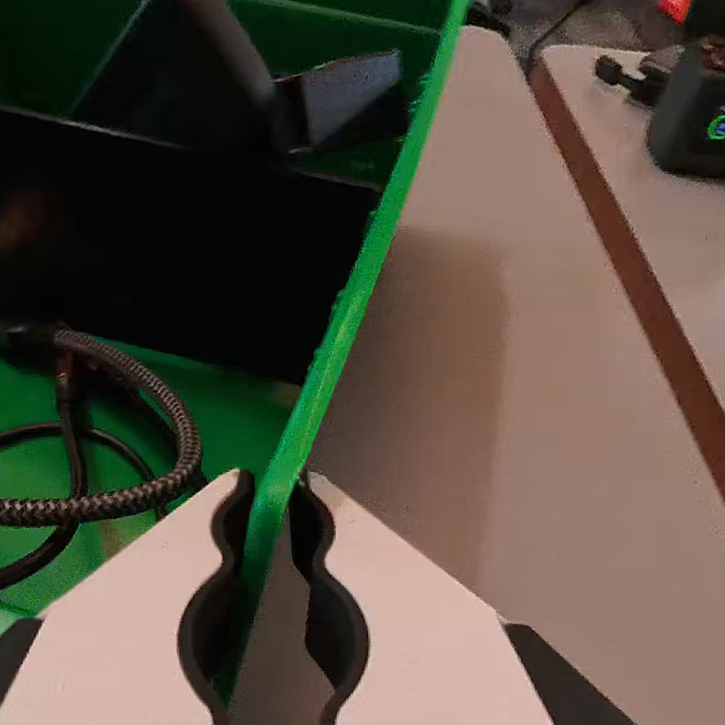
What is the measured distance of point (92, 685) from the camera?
0.07 meters

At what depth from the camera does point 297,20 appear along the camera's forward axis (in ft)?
1.10

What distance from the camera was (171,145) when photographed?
0.725ft

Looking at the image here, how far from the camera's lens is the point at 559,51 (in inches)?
23.47

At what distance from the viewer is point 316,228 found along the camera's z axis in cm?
22.7

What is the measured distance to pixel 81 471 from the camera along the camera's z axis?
216 millimetres

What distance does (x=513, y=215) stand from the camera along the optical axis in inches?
15.83

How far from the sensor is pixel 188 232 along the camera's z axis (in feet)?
0.77
